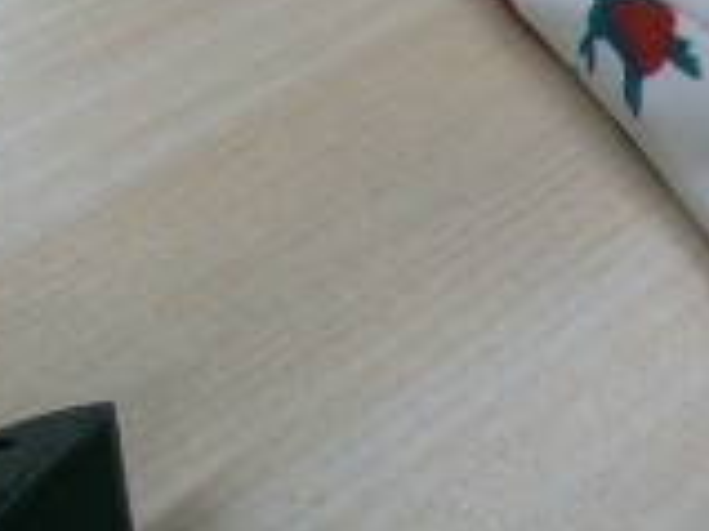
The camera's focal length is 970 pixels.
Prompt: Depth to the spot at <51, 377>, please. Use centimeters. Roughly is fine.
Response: 11

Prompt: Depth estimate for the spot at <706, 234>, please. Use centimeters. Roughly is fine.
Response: 11

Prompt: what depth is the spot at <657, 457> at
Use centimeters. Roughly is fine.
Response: 10

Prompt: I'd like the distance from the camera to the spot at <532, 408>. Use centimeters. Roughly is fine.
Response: 10

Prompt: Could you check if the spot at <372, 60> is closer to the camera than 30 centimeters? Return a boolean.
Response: True

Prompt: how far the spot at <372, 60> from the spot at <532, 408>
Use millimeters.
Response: 56

